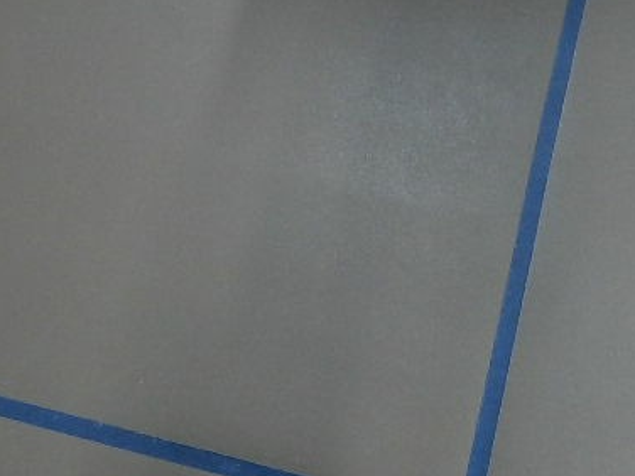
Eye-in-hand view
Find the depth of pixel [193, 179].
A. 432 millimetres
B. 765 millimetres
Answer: A
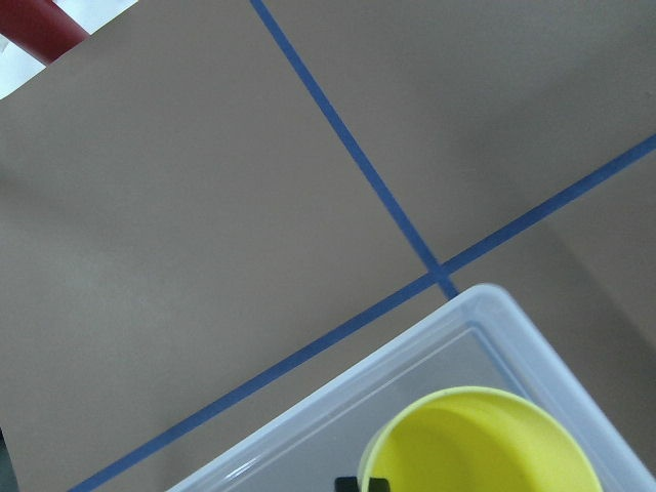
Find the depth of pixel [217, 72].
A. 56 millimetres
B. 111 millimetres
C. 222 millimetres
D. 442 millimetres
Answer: D
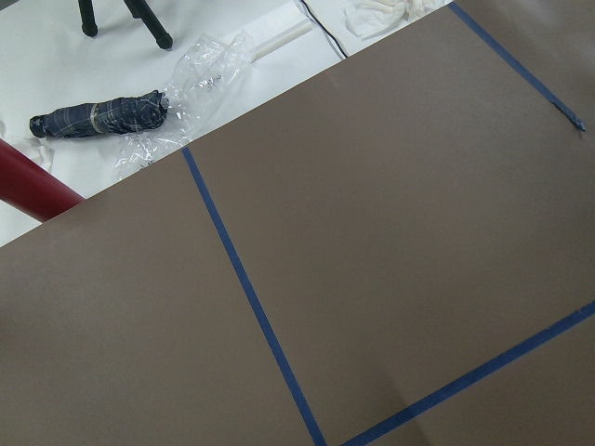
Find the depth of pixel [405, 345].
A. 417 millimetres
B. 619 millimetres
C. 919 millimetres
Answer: A
